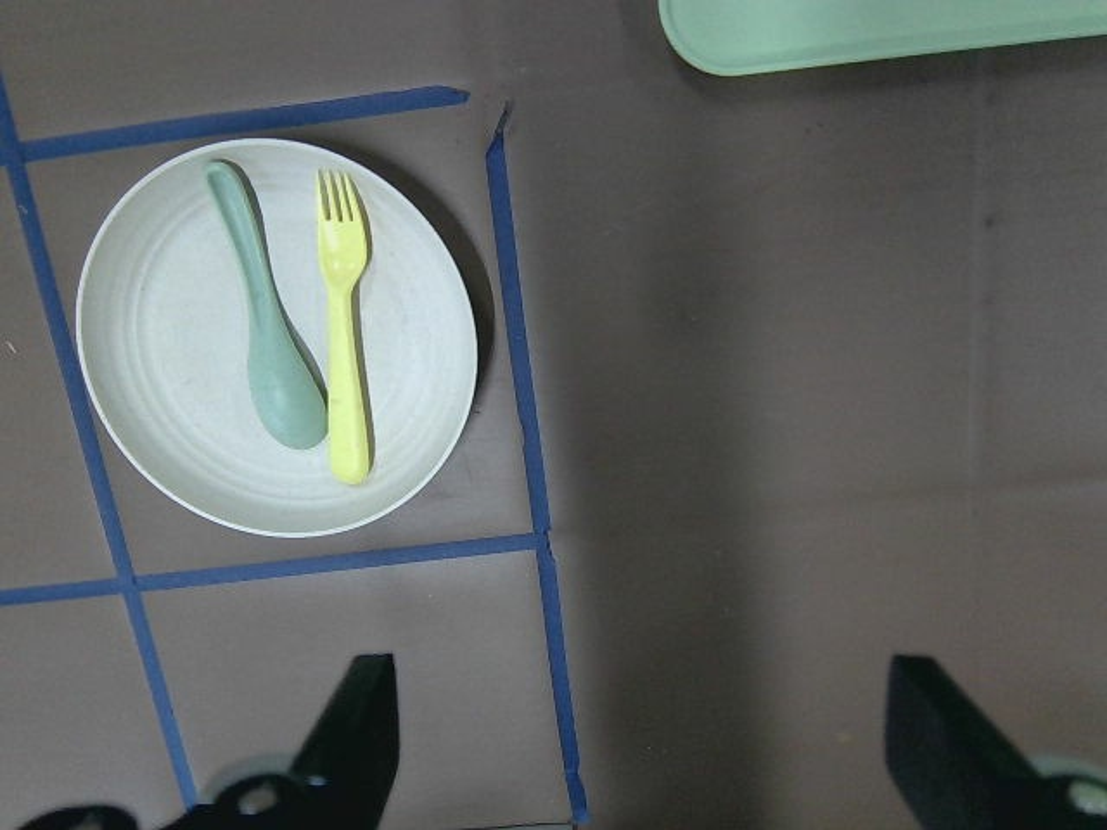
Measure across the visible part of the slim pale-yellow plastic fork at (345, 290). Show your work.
True span: about 15.7 cm
Edges: (343, 173), (350, 482)
Span in pixels = sqrt((350 - 343)^2 + (482 - 173)^2) = 309 px
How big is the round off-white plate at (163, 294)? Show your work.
True span: about 19.6 cm
Edges: (78, 338), (474, 338)
Span in pixels = 474 - 78 = 396 px
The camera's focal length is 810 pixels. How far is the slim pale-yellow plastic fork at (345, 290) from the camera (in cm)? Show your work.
Depth = focal length * true span / span in pixels = 810 * 15.7 / 309 = 41.2 cm
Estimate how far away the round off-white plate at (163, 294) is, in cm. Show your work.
Depth = focal length * true span / span in pixels = 810 * 19.6 / 396 = 40.1 cm
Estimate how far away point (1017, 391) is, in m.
0.42
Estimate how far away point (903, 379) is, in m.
0.42
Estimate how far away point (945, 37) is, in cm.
37.7
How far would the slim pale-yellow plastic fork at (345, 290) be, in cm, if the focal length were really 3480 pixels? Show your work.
Depth = focal length * true span / span in pixels = 3480 * 15.7 / 309 = 176.8 cm
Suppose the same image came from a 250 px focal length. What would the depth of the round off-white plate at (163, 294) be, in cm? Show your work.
Depth = focal length * true span / span in pixels = 250 * 19.6 / 396 = 12.4 cm
